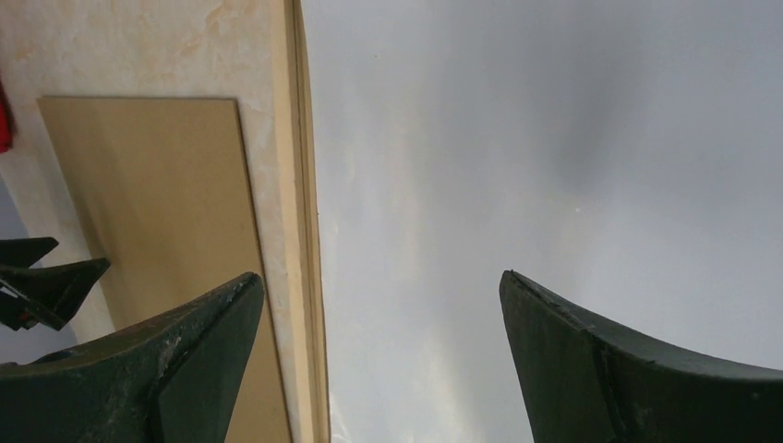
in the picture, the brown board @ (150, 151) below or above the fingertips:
above
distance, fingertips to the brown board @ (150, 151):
31 centimetres
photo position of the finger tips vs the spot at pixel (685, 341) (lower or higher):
higher
